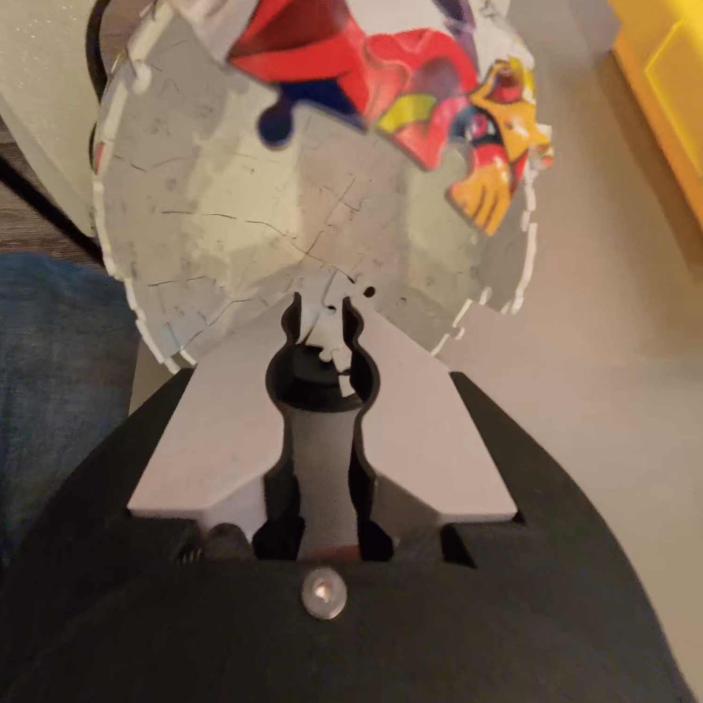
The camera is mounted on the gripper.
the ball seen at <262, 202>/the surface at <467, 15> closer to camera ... The surface at <467, 15>
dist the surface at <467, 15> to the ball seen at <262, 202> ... 4 inches
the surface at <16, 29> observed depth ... 3 inches
